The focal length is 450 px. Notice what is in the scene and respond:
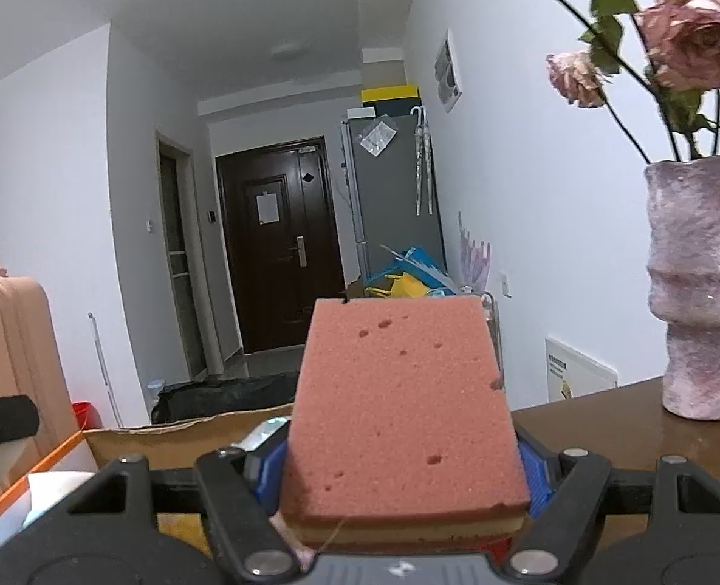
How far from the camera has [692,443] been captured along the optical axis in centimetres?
29.1

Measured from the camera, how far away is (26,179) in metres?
2.358

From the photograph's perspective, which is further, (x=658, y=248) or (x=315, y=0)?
(x=315, y=0)

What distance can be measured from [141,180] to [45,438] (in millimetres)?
2974

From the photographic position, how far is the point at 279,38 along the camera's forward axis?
3252mm

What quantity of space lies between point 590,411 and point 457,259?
2.213m

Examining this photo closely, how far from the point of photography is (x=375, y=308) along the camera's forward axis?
0.551ft

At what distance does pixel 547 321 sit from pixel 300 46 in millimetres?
3293

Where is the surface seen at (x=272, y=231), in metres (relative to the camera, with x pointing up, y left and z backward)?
(0.647, 0.923, -4.685)

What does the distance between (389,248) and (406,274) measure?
400 millimetres

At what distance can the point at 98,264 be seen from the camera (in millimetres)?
2437

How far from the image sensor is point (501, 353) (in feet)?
6.184

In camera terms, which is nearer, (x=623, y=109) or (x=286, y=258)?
(x=623, y=109)

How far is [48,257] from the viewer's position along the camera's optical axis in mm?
2412

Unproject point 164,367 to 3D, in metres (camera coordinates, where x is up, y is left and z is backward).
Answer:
(-0.503, 1.386, -2.962)

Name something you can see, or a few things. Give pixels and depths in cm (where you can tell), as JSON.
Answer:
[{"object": "box", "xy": [117, 435], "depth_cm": 37.0}, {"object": "brown table", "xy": [709, 463]}]

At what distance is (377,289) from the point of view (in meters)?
2.729

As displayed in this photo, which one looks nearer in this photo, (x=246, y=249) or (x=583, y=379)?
(x=583, y=379)
